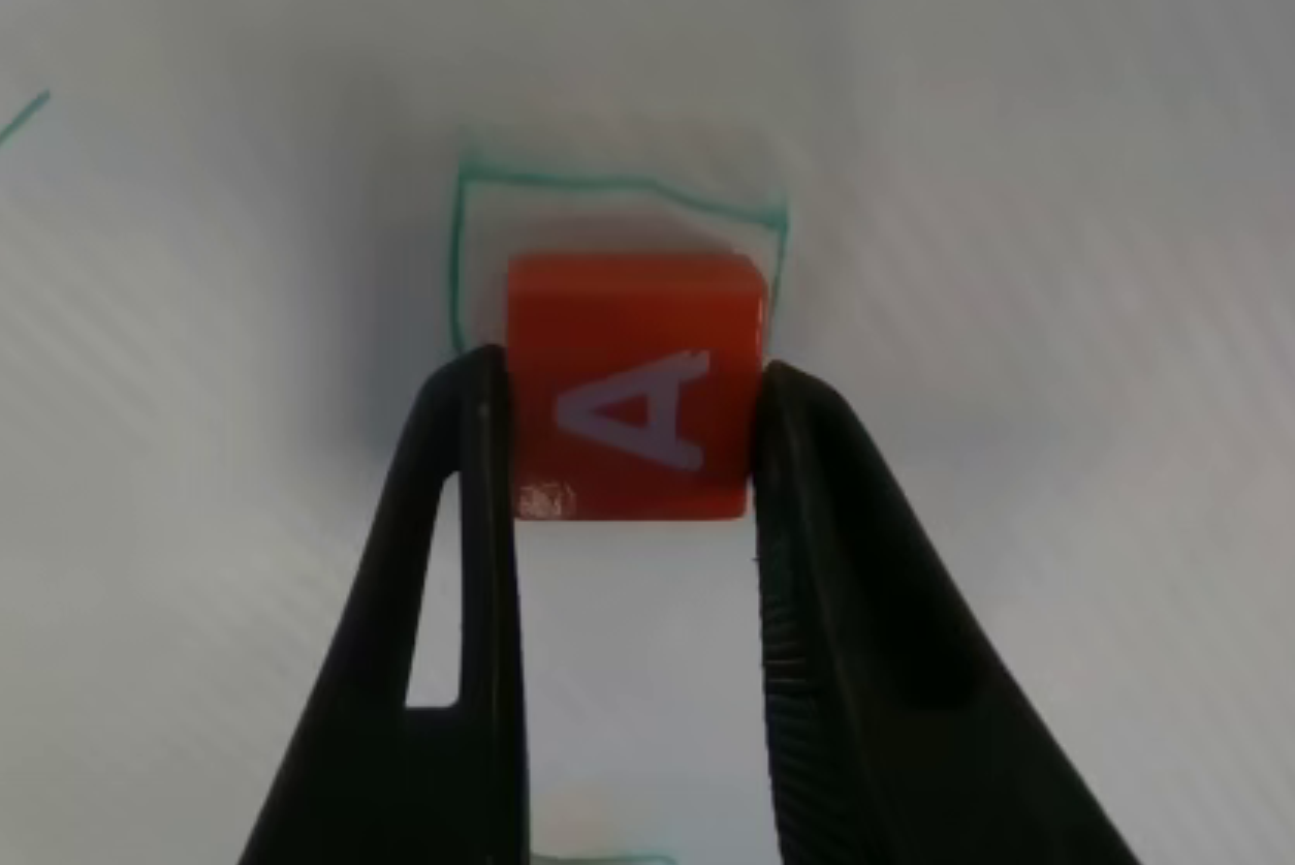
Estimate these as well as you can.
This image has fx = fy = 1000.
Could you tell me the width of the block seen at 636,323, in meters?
A grasp on the block seen at 636,323 requires a jaw opening of about 0.03 metres.

